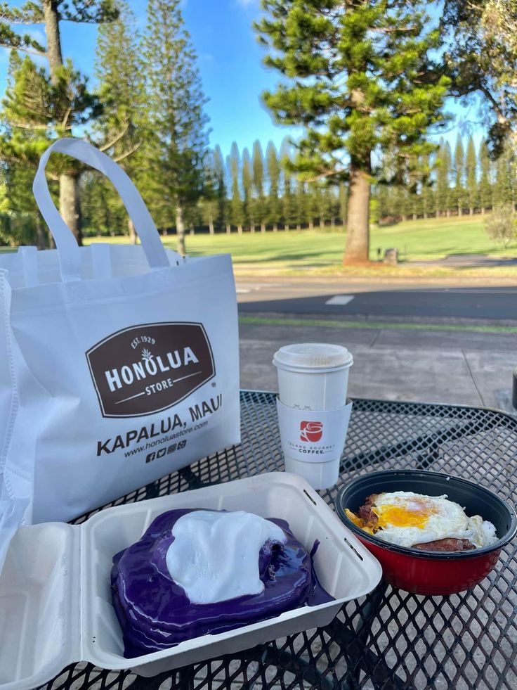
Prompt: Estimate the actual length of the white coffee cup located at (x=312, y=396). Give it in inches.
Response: About 6.3 in.

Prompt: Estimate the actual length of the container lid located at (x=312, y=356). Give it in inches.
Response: About 3.5 in.

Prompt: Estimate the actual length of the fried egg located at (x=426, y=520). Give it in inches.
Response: About 4.8 in.

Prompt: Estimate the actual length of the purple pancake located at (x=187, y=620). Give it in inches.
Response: About 6.0 in.

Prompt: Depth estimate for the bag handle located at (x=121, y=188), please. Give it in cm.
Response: About 71.2 cm.

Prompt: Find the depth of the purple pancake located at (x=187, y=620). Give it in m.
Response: About 0.454 m.

